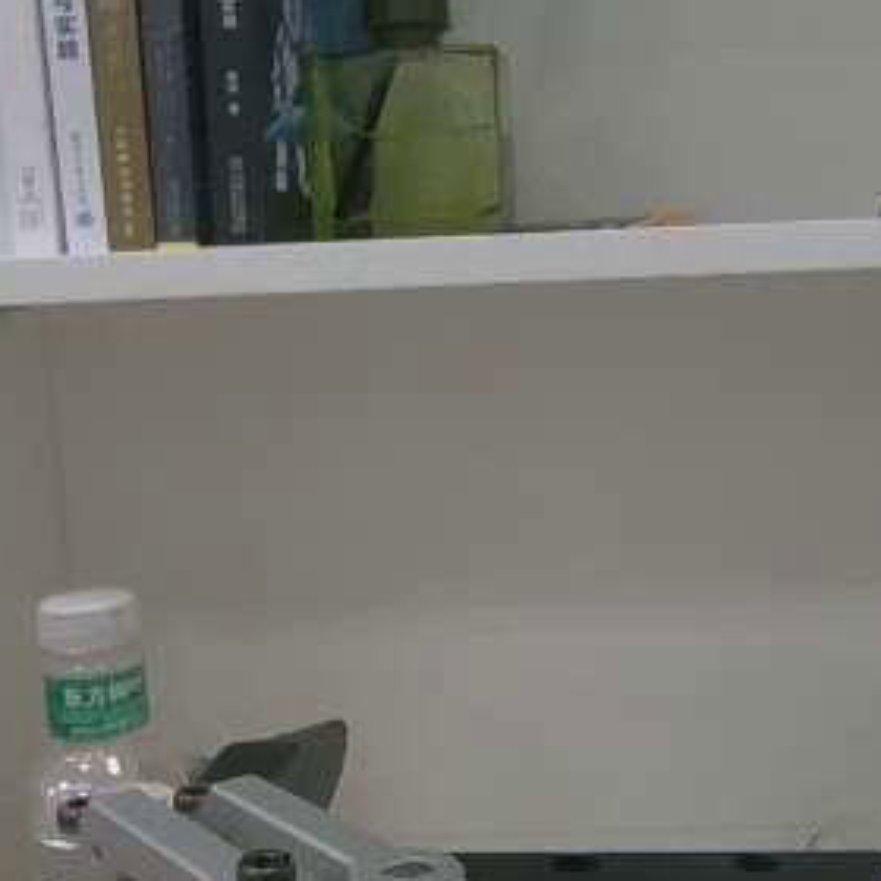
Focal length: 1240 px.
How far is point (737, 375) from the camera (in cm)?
70.4
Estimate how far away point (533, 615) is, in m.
0.727
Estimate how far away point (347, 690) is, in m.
0.737
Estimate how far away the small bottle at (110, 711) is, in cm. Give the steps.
Real size ≈ 4.0 cm
Endpoints: (50, 710), (150, 712)
Size in the image = √((150 − 50)² + (712 − 710)²) = 100 px
Depth = focal length × real size / size in the image = 1240 × 4.0 / 100 = 49.6 cm
